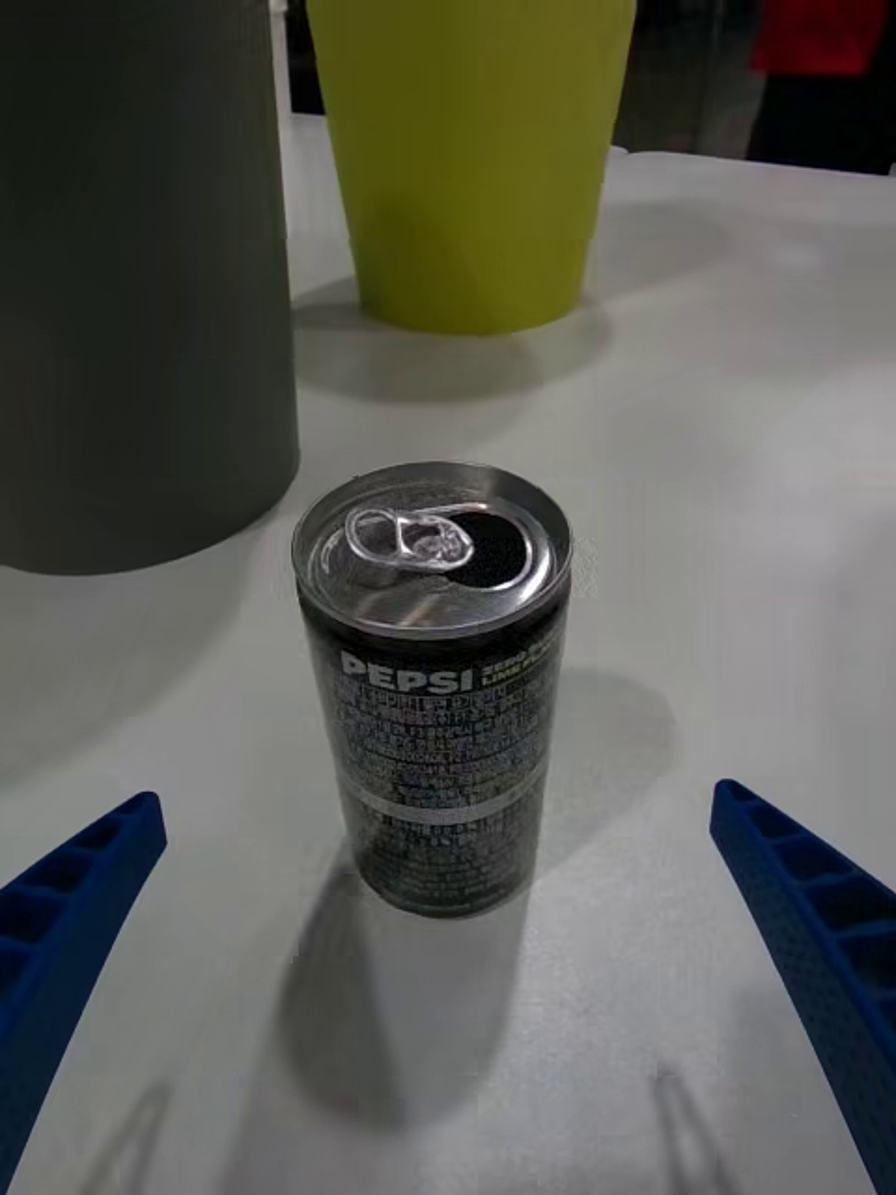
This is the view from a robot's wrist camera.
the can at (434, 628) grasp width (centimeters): 4.8
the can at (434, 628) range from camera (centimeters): 12.4
